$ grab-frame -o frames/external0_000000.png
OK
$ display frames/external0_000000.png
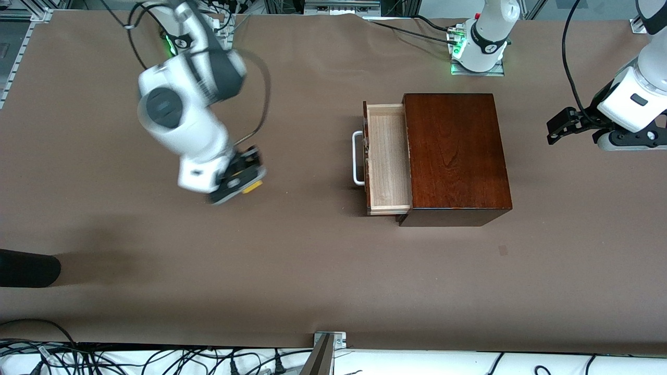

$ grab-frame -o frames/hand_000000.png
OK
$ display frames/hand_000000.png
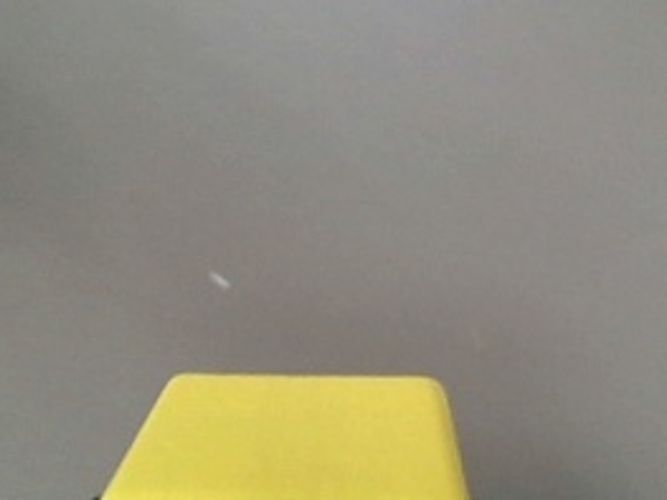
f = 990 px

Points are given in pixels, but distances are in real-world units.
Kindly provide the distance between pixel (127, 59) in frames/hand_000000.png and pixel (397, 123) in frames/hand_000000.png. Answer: 4.4 inches.
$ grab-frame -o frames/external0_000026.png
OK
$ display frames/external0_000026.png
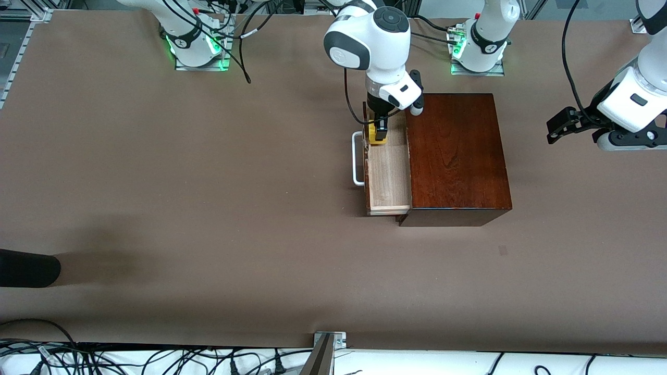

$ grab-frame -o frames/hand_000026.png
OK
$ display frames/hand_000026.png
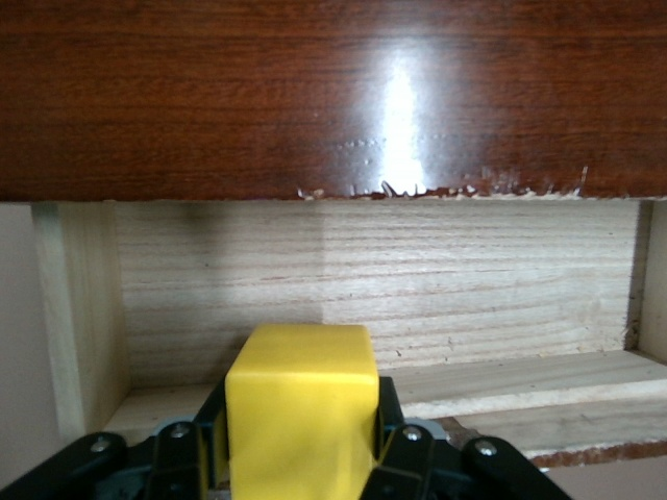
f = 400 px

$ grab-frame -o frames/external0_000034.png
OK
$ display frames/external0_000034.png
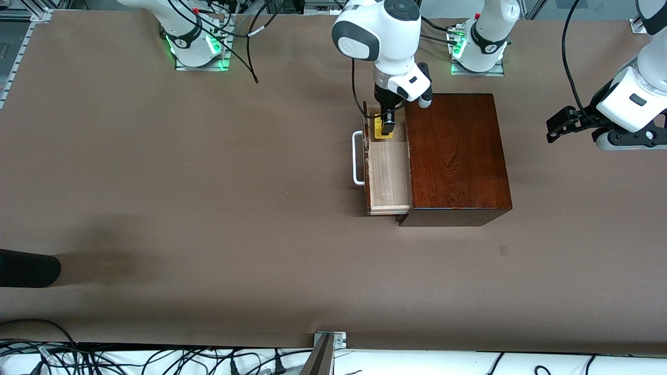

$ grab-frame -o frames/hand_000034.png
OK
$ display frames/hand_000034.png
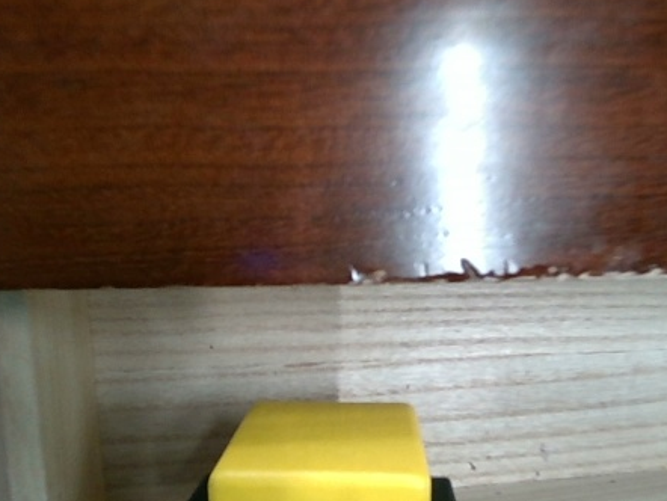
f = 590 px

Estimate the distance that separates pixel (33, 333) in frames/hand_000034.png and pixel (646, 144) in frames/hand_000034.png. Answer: 6.8 inches.
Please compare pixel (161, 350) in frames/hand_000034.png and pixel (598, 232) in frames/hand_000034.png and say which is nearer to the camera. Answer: Pixel (598, 232) in frames/hand_000034.png.
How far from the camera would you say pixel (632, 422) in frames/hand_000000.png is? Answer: 15.7 inches.
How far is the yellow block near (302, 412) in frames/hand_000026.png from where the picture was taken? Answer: 5.3 inches.
